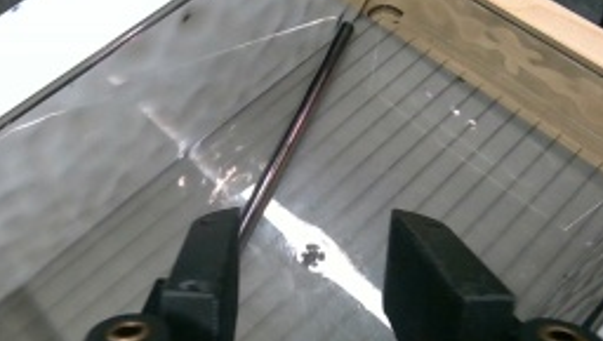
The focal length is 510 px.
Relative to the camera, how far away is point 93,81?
164 mm

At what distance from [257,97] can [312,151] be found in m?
0.039

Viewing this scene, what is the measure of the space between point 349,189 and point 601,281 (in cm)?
10.2

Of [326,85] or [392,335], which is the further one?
[326,85]

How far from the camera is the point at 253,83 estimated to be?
235 millimetres

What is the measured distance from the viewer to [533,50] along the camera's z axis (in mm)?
227

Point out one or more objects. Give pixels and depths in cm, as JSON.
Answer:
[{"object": "dark chopstick", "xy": [297, 114], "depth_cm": 23.7}]

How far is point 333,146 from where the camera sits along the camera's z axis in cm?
22.9

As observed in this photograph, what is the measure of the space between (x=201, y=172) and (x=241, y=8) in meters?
0.070

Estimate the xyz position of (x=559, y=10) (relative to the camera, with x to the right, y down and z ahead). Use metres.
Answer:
(0.099, -0.061, 0.210)

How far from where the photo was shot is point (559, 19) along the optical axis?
21.3 centimetres

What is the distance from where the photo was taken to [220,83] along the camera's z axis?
216 millimetres

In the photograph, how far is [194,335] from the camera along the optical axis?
0.237ft

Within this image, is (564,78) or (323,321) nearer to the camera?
(323,321)

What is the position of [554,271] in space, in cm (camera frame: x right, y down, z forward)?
(9.7, 3.9, 20.1)

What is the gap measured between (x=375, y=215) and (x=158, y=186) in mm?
93

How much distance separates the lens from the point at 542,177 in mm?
222

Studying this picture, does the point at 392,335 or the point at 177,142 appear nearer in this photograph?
the point at 392,335
